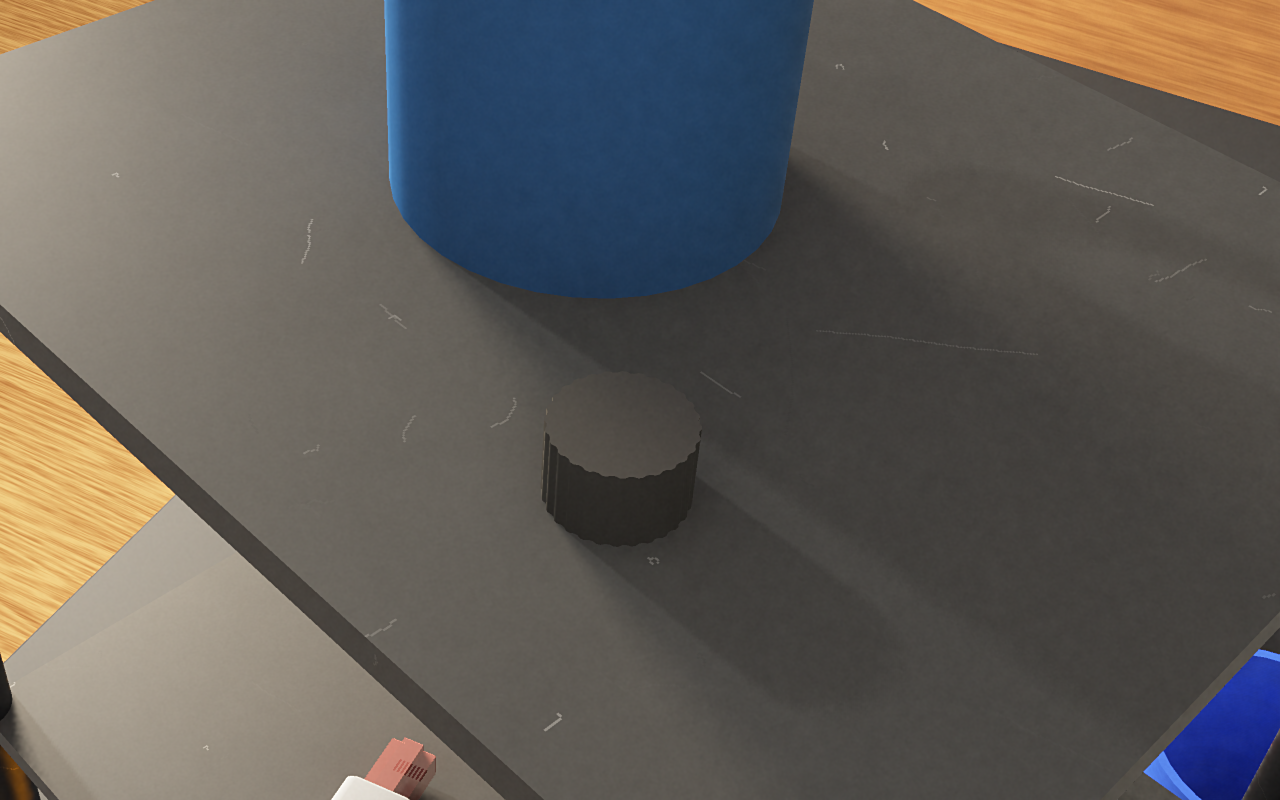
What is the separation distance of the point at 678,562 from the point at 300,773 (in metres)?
0.20

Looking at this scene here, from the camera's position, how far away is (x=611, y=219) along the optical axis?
269mm

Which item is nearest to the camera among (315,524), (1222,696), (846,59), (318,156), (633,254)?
(315,524)

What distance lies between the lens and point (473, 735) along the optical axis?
0.696ft

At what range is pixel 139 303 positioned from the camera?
0.885 feet

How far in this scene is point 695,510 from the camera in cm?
24.5

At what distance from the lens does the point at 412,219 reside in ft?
0.95

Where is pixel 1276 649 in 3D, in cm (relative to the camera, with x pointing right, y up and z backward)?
(25.9, -10.1, -68.6)

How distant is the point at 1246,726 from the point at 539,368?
1.246ft

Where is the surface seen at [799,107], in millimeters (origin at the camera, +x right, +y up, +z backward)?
(31, 57, -329)

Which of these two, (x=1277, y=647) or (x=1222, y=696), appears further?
(x=1277, y=647)

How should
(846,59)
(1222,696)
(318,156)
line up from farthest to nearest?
1. (1222,696)
2. (846,59)
3. (318,156)

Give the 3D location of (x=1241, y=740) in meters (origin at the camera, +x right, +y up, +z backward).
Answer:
(0.200, -0.113, -0.560)

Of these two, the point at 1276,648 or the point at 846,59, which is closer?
the point at 846,59

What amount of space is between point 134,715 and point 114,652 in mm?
21

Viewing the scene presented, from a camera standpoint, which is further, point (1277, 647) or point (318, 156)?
point (1277, 647)

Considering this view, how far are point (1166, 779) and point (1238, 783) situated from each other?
0.268ft

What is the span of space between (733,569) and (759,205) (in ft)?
0.25

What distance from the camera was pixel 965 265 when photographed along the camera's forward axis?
0.965 feet

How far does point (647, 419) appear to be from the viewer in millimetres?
238

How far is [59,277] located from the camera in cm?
27.3

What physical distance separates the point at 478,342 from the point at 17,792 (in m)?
0.23

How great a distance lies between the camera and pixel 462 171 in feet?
0.89
